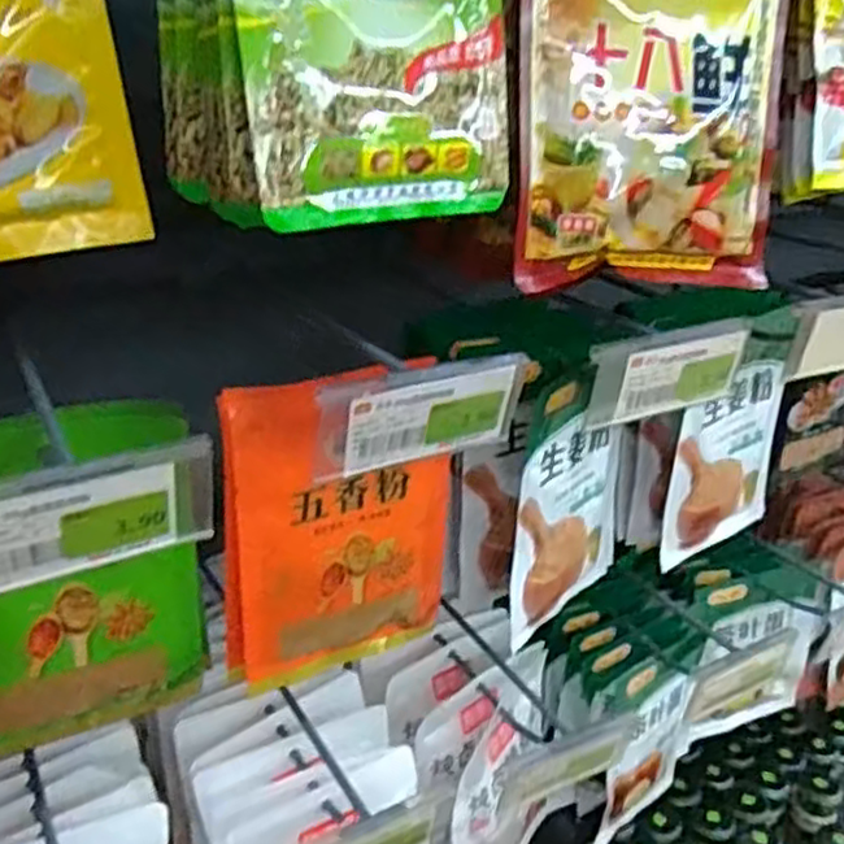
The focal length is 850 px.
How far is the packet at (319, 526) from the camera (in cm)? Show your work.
Edges: (329, 375), (329, 667)
Physical size ≈ 15.5 cm
Size in pixels = 667 - 375 = 292 px
Depth = focal length · physical size / size in pixels = 850 · 15.5 / 292 = 45.1 cm
